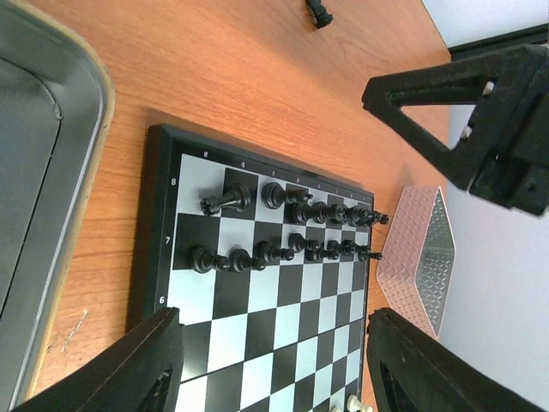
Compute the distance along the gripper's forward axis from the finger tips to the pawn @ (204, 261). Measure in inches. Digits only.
3.4
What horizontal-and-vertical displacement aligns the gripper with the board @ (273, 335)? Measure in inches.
left: 0.1, then down: 4.7
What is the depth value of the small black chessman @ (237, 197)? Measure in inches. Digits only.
8.3
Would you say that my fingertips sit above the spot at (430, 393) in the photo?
yes
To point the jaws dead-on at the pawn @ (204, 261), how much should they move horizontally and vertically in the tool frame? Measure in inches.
left: 1.6, then down: 1.4
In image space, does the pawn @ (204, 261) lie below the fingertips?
no
